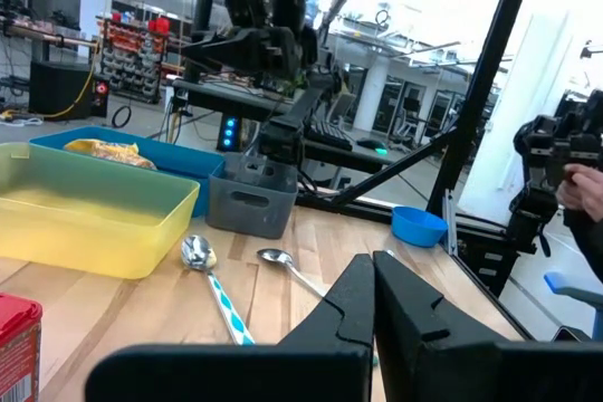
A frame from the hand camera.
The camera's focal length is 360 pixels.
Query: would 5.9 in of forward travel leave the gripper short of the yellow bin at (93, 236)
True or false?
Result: true
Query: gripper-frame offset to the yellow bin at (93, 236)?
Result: left 255 mm, down 98 mm and forward 231 mm
